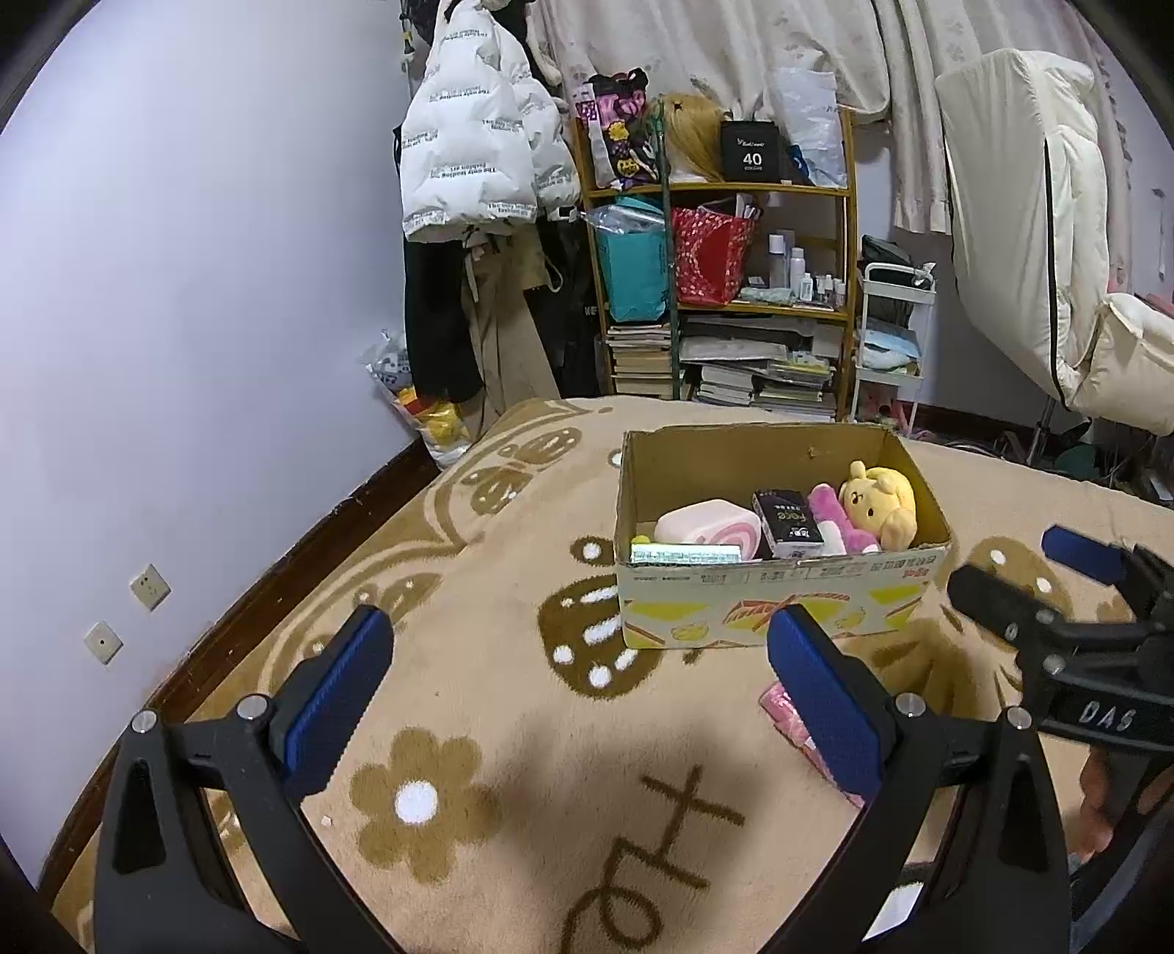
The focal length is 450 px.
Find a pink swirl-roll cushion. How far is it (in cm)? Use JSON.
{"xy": [709, 523], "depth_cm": 33.7}
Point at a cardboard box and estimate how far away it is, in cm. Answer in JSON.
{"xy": [722, 610], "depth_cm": 28.9}
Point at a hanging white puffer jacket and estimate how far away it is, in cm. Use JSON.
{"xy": [478, 140], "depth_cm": 72.5}
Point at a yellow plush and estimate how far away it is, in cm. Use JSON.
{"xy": [881, 503], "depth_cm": 29.5}
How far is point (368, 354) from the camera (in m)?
1.14
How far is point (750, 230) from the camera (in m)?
0.96
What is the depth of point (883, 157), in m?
0.82
